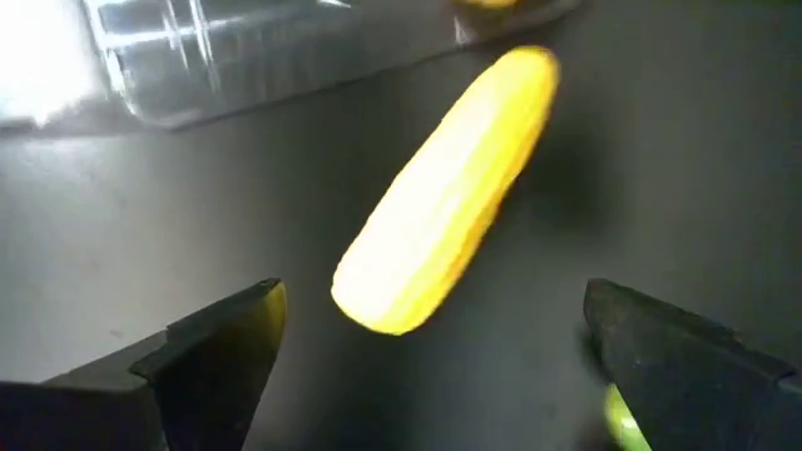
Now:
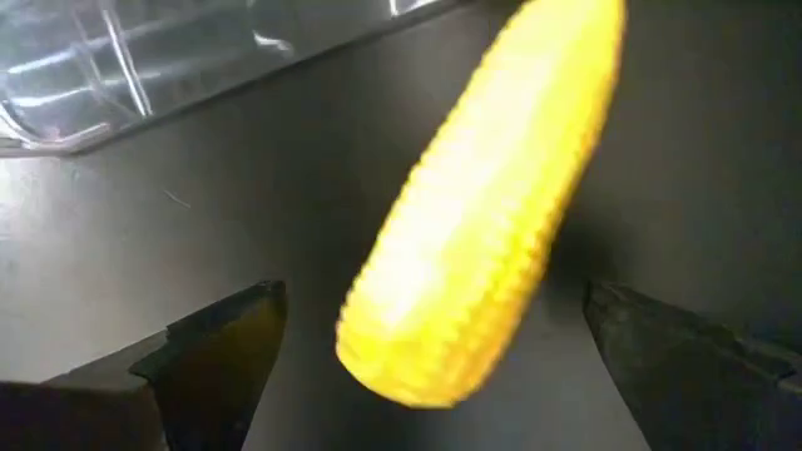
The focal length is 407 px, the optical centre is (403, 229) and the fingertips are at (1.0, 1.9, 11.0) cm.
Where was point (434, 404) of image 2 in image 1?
[399, 331]
